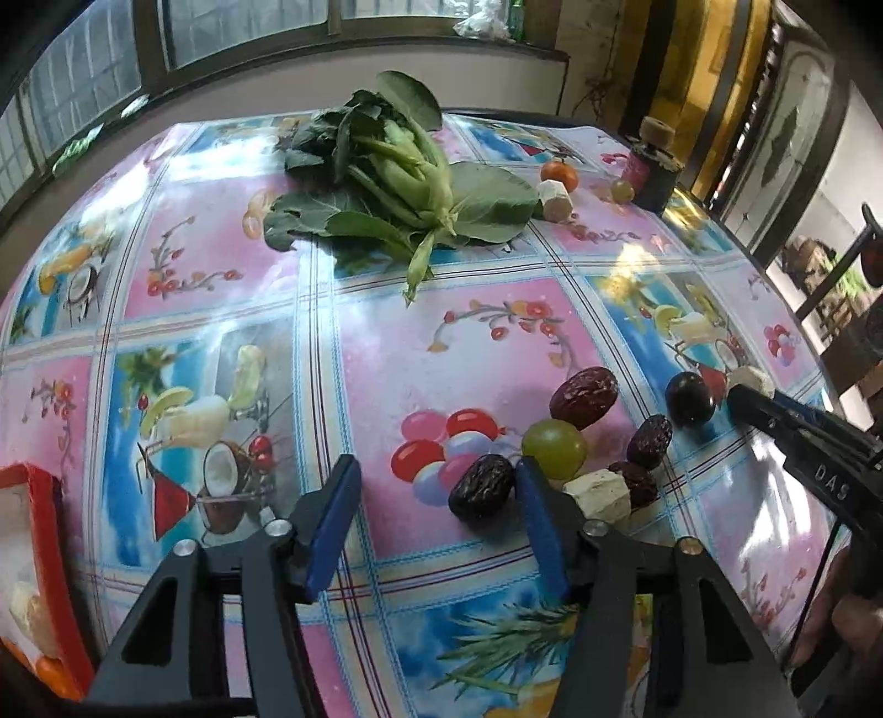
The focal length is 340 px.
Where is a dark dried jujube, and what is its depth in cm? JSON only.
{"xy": [479, 495], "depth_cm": 10.6}
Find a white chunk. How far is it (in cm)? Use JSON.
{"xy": [553, 195], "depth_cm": 19.8}
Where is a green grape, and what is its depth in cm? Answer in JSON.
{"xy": [553, 442], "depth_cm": 11.4}
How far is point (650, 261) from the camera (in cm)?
20.2
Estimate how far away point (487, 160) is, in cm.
25.8
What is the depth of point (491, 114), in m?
0.344
